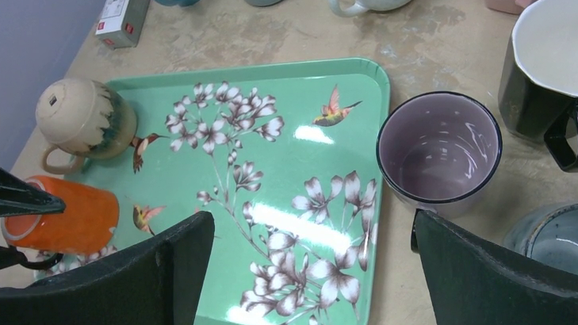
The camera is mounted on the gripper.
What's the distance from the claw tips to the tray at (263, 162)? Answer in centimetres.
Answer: about 25.5 centimetres
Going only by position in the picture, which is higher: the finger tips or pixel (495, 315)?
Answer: the finger tips
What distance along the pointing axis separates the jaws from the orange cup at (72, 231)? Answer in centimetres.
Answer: about 12.3 centimetres
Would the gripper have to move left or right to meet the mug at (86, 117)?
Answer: left
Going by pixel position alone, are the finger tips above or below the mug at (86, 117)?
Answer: below
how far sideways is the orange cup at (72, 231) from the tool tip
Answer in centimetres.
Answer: 28.7 centimetres left
